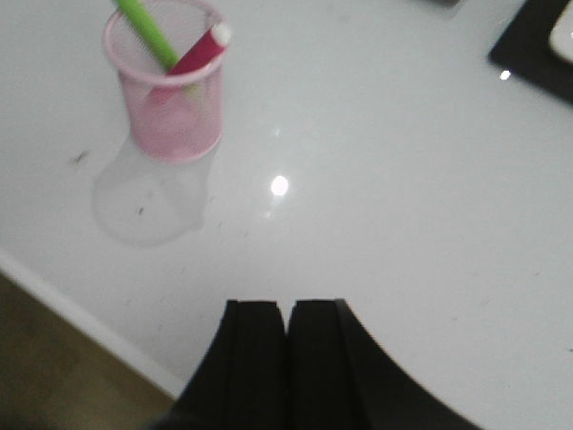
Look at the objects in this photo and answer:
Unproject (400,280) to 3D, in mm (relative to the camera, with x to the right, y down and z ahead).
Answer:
(91, 52, 379)

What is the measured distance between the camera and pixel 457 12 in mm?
550

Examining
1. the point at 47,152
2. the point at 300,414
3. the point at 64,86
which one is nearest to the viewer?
the point at 300,414

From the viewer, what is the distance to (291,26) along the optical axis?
51.0 cm

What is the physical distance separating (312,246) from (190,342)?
121mm

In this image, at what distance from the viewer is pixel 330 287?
1.212 feet

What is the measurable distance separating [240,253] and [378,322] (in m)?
0.119

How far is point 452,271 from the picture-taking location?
0.387 m

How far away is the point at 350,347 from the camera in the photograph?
3.74 inches

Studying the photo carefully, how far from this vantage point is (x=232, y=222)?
1.270ft

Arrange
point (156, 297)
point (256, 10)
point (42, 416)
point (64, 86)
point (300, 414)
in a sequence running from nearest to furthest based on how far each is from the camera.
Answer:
1. point (300, 414)
2. point (156, 297)
3. point (64, 86)
4. point (256, 10)
5. point (42, 416)

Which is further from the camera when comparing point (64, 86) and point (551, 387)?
point (64, 86)

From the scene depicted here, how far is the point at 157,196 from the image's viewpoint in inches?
15.39

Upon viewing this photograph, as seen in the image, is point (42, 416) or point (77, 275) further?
point (42, 416)

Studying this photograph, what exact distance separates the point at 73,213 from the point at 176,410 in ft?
1.095

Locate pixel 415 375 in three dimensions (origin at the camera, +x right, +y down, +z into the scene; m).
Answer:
(0.093, 0.115, 0.344)

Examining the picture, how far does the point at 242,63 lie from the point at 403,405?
1.452 ft

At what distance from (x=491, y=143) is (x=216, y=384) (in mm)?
442

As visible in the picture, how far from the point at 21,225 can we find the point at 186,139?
0.144 meters

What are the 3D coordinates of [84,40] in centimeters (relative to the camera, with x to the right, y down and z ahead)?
(-20.1, -17.3, 46.6)

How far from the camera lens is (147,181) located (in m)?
0.397

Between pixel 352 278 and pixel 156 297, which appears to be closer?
pixel 156 297

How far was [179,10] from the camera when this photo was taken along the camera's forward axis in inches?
14.43
